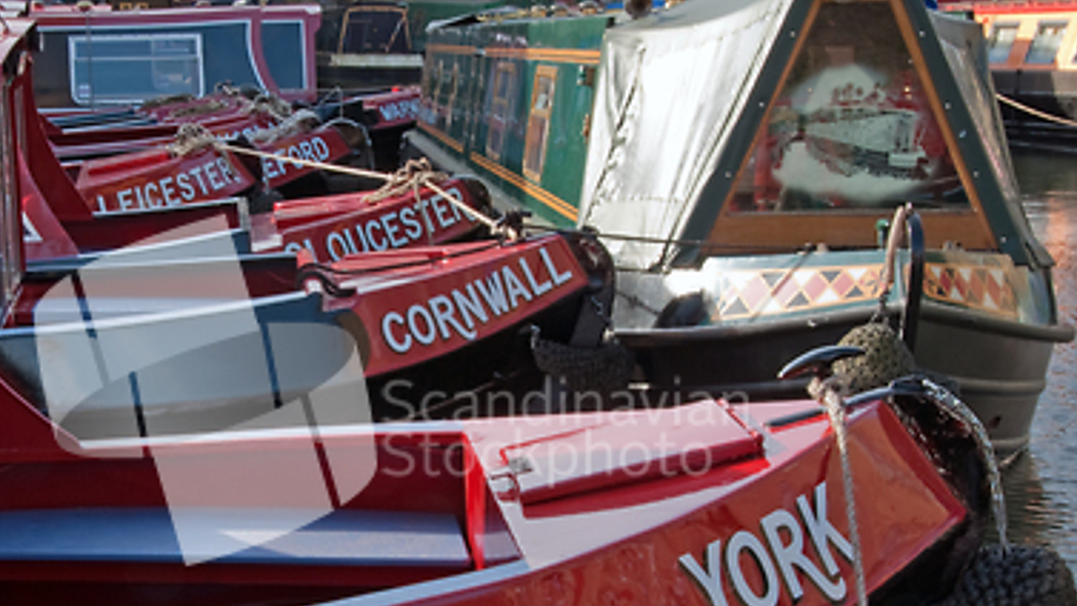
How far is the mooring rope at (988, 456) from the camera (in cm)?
328.3
